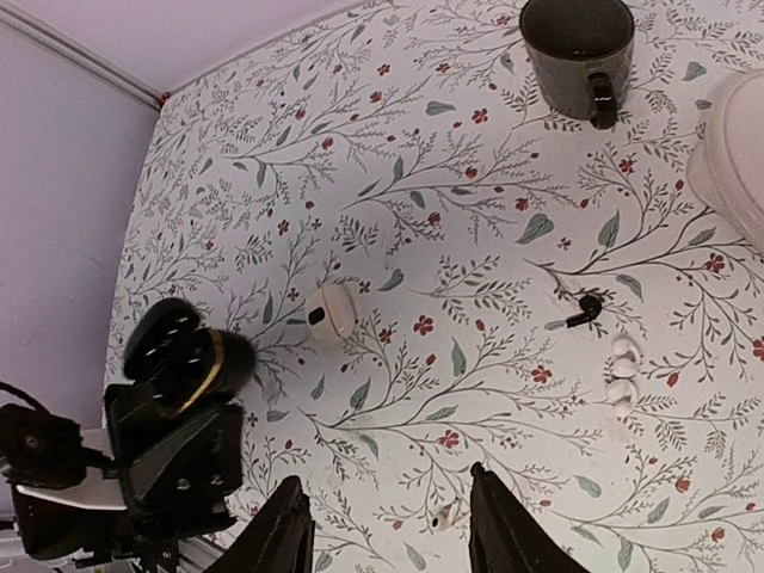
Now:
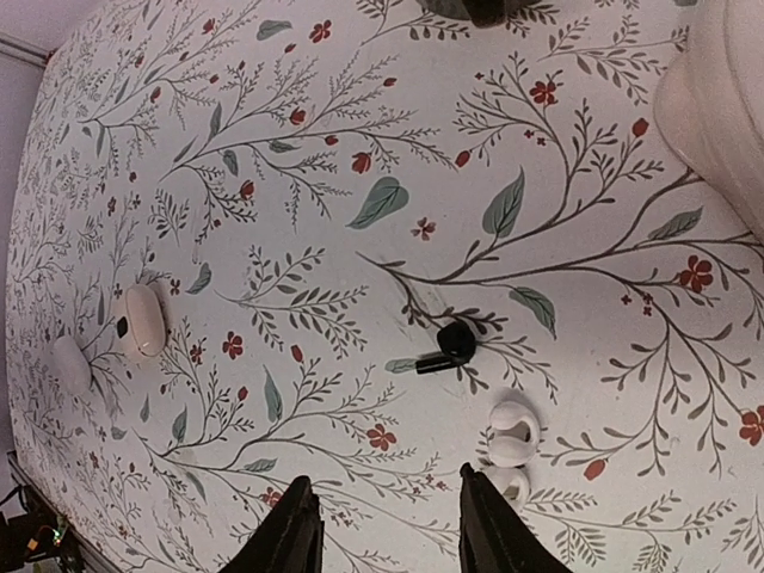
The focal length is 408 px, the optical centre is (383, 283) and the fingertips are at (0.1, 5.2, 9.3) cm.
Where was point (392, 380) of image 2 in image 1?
[548, 335]
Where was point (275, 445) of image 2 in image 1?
[457, 395]
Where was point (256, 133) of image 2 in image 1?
[437, 180]
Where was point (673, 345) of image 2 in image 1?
[707, 302]
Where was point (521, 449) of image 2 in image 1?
[631, 365]
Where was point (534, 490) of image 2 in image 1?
[639, 397]
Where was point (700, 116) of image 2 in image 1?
[712, 176]
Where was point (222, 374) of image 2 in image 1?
[412, 347]
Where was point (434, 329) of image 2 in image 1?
[574, 301]
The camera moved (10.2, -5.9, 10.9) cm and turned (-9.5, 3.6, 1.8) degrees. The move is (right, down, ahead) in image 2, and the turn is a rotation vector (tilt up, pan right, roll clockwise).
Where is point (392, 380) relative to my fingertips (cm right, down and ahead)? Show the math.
In image 1: (548, 335)
Lens distortion: too large to triangulate
Estimated depth ≈ 18.9 cm
Right of the camera = (x − centre x) × depth ÷ focal length = (392 − 383) × 18.9 ÷ 408 = 0.4 cm
Down from the camera = (y − centre y) × depth ÷ focal length = (380 − 283) × 18.9 ÷ 408 = 4.5 cm
Offset = (right, down, depth) − fingertips = (0.4, 4.5, 18.9) − (0.1, 5.2, 9.3) = (0.3, -0.7, 9.6) cm
Is that point where the fingertips would close? no
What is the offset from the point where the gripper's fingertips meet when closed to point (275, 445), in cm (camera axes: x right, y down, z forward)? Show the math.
In image 1: (457, 395)
Lens distortion: too large to triangulate
Estimated depth ≈ 21.5 cm
Right of the camera ≈ -6.2 cm
Down from the camera ≈ 9.3 cm
Offset = (right, down, depth) − fingertips = (-6.2, 9.3, 21.5) − (0.1, 5.2, 9.3) = (-6.3, 4.1, 12.2) cm
Is that point where the fingertips would close? no
